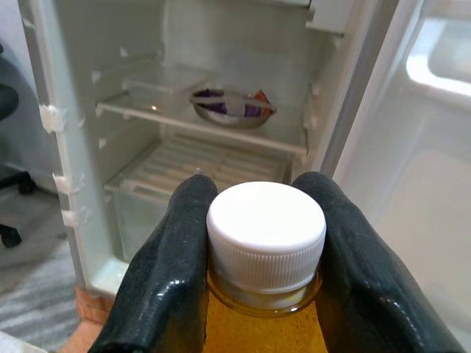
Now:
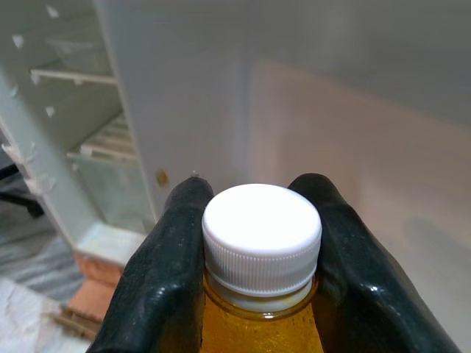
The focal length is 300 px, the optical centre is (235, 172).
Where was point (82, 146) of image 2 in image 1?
[126, 181]
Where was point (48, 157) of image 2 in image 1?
[90, 188]
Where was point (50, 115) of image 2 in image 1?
[100, 147]
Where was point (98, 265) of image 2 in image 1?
[105, 304]
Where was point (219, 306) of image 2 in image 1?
moved
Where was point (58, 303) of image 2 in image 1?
[43, 349]
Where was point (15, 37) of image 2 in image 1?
[94, 73]
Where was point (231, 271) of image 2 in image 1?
moved
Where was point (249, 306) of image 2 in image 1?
moved
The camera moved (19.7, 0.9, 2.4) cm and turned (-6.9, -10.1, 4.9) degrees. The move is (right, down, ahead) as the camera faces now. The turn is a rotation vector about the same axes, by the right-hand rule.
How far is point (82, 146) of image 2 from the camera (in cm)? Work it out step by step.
Match in image 1: (126, 181)
Lens distortion: small
With the camera's turn undone = (126, 181) rotated by (6.9, 10.1, -4.9) degrees = (182, 152)
Parallax in x = 182 - 82 = 100 px
Pixels from centre = 182 - 235 = -53 px
Depth = (focal length * move right - pixels from centre * move ahead) / parallax = (300 * 19.7 - (-53) * 2.4) / 100 = (5910 - (-127.2)) / 100 = 6037.2 / 100 = 60.4 cm
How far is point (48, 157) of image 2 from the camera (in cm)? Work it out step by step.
Match in image 1: (90, 188)
Lens distortion: small
With the camera's turn undone = (90, 188) rotated by (6.9, 10.1, -4.9) degrees = (151, 161)
Parallax in x = 151 - 48 = 103 px
Pixels from centre = 151 - 235 = -84 px
Depth = (focal length * move right - pixels from centre * move ahead) / parallax = (300 * 19.7 - (-84) * 2.4) / 103 = (5910 - (-201.6)) / 103 = 6111.6 / 103 = 59.3 cm
